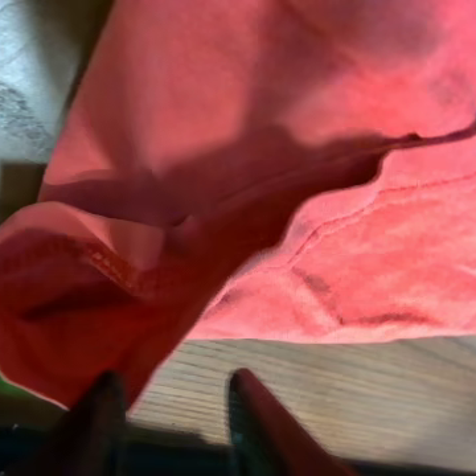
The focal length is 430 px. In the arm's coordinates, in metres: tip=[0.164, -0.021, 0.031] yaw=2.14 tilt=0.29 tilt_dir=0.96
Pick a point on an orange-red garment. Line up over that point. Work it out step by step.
Orange-red garment: at (218, 226)
Where the gripper would land: (161, 300)
Error right in the picture ≈ 0.017 m
Error up in the picture ≈ 0.015 m
Picture right, in the arm's axes = (cos(yaw), sin(yaw)) = (cos(2.14), sin(2.14)) = (-0.539, 0.842)
Picture up, in the arm's axes = (-sin(yaw), cos(yaw)) = (-0.842, -0.539)
Move = error right × picture right + error up × picture up = 0.017 × (-0.539, 0.842) + 0.015 × (-0.842, -0.539) = (-0.022, 0.006) m
Goal = tip + move = (0.164, -0.021) + (-0.022, 0.006) = (0.142, -0.015) m
Distance to move = √((-0.022)² + 0.006²) = 0.023 m
Already lined up (within 0.02 m)? 0.023 ≥ 0.02, so no
